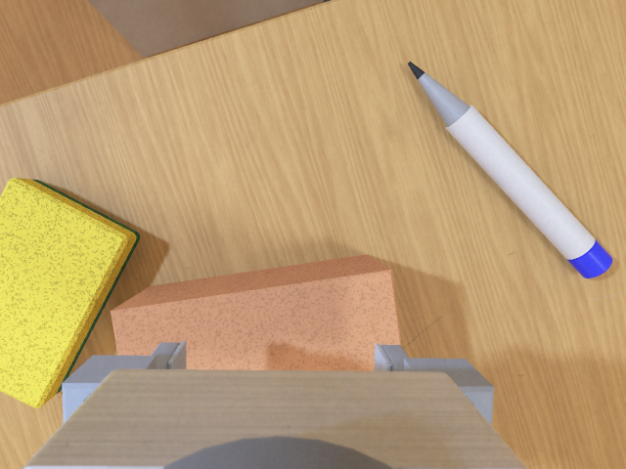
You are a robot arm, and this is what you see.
Compared with the box at column 269, row 318, is the sponge at column 31, row 291 farther from the camera?
Options: No | Yes
Answer: Yes
How far does the surface at column 593, row 273 lie from the point of view of this shot?
Options: 17.8 cm | 27.0 cm
Answer: 27.0 cm
In this picture, how far from the camera is the marker at column 516, row 179?
Options: 55.4 cm | 12.4 cm | 26.2 cm
Answer: 26.2 cm
i need the depth for the surface at column 292, row 293
Options: 78.4 cm | 40.7 cm | 21.2 cm
Answer: 21.2 cm
What's the camera depth reading for the surface at column 185, row 232?
Options: 27.1 cm | 18.0 cm | 40.8 cm
Answer: 27.1 cm
Estimate the distance that separates the sponge at column 31, row 291 and the box at column 269, row 318.
Options: 12.4 cm | 7.8 cm
Answer: 12.4 cm
